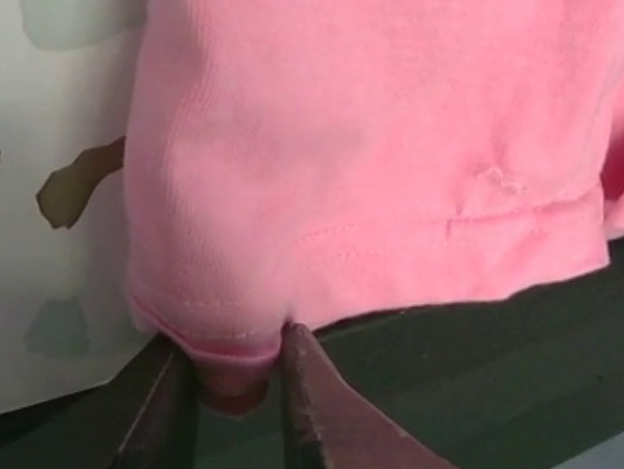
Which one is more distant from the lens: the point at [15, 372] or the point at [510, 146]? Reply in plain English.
The point at [510, 146].
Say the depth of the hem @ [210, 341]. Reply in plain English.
Roughly 12.8 centimetres.
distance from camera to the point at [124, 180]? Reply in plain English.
It's roughly 11.8 centimetres from the lens.
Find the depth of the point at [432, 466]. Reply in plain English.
The camera is 7.2 centimetres from the point at [432, 466].
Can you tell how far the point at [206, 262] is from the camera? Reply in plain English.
The depth is 12.5 centimetres.
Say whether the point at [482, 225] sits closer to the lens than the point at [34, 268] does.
no
